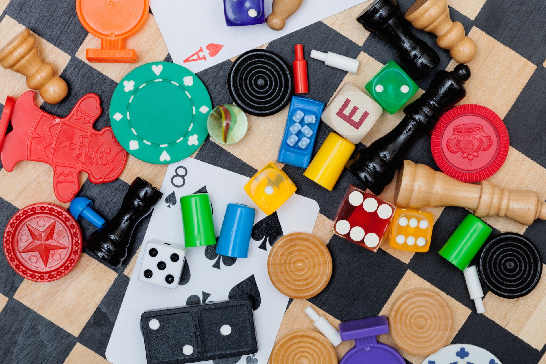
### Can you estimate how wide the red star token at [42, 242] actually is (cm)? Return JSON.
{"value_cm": 3}

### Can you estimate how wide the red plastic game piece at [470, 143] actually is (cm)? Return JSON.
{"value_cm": 3}

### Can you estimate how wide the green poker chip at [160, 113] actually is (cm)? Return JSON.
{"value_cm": 4}

